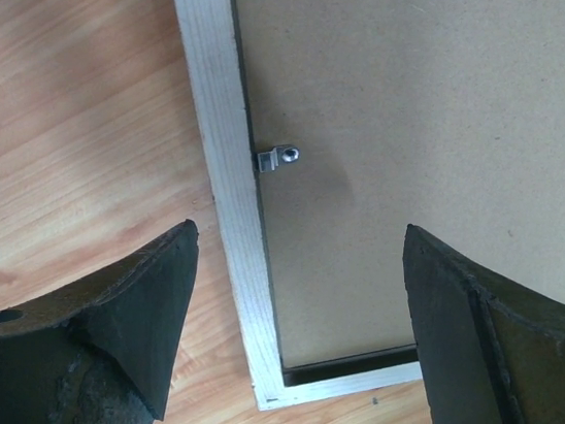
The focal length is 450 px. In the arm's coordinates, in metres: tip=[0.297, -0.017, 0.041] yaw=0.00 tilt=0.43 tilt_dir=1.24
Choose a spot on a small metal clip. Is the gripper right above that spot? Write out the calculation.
Small metal clip: at (284, 155)
Going straight down, the gripper lands at: (287, 186)
Error right in the picture ≈ -0.001 m
Error up in the picture ≈ 0.015 m
Picture right, in the arm's axes = (cos(yaw), sin(yaw)) = (cos(0.00), sin(0.00)) = (1.000, 0.000)
Picture up, in the arm's axes = (-sin(yaw), cos(yaw)) = (0.000, 1.000)
Move = error right · picture right + error up · picture up = -0.001 · (1.000, 0.000) + 0.015 · (0.000, 1.000) = (-0.001, 0.015) m
Goal = tip + move = (0.297, -0.017) + (-0.001, 0.015) = (0.296, -0.002) m
Length of the move = √((-0.001)² + 0.015²) = 0.015 m
Lined up (within 0.02 m)? 0.015 < 0.02, so yes
